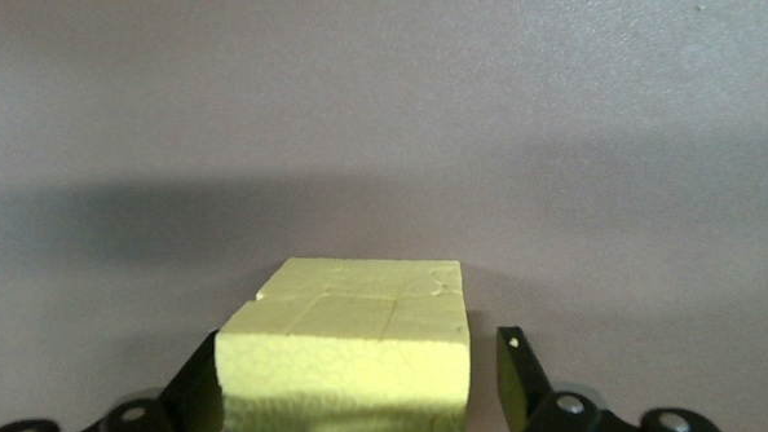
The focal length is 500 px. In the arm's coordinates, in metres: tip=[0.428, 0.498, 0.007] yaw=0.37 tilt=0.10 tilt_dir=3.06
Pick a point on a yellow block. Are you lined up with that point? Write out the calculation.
Yellow block: at (360, 330)
Going straight down, the gripper lands at: (368, 339)
Error right in the picture: about 0.006 m
Error up in the picture: about 0.024 m
Picture right, in the arm's axes = (cos(yaw), sin(yaw)) = (cos(0.37), sin(0.37)) = (0.932, 0.362)
Picture up, in the arm's axes = (-sin(yaw), cos(yaw)) = (-0.362, 0.932)
Move = error right * picture right + error up * picture up = 0.006 * (0.932, 0.362) + 0.024 * (-0.362, 0.932) = (-0.003, 0.025) m
Goal = tip + move = (0.428, 0.498) + (-0.003, 0.025) = (0.425, 0.523) m
Length of the move = sqrt((-0.003)^2 + 0.025^2) = 0.025 m
Lined up (within 0.02 m)? 0.025 >= 0.02, so no
